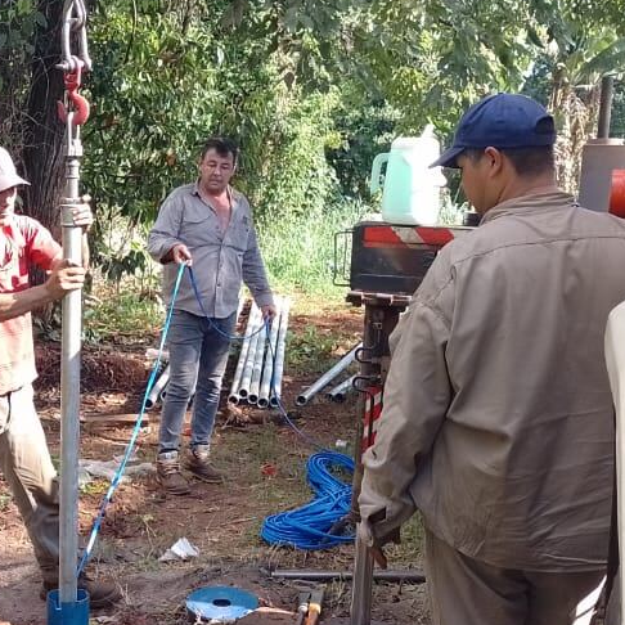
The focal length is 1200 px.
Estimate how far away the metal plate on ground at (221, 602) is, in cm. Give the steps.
Endpoints: (185, 604), (258, 604)
Physical size ≈ 33.3 cm
Size in pixels = 258 − 185 = 73 px
Distance = focal length × physical size / size in pixels = 1200 × 33.3 / 73 = 547.4 cm
